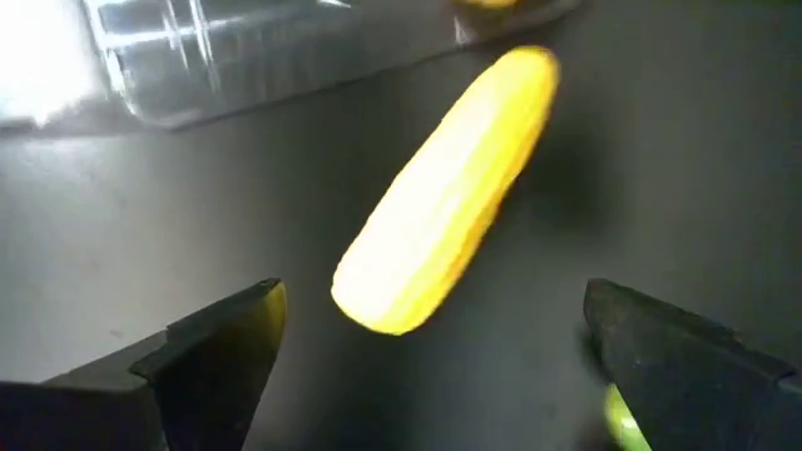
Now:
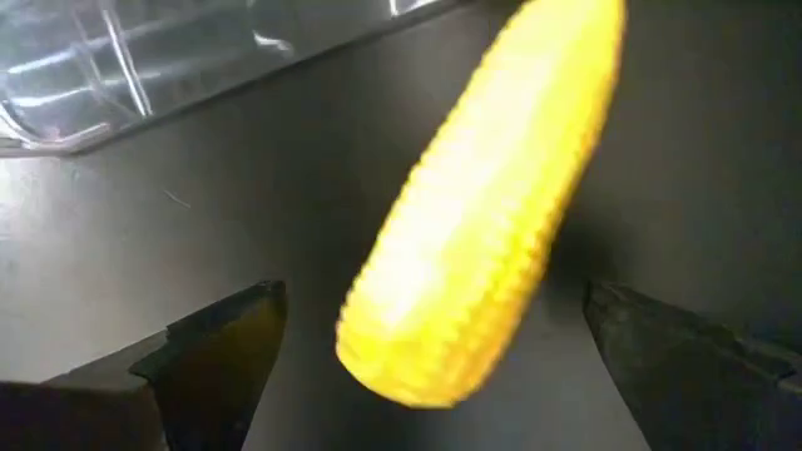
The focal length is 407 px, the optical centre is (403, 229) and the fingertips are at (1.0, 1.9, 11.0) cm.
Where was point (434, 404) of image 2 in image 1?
[399, 331]
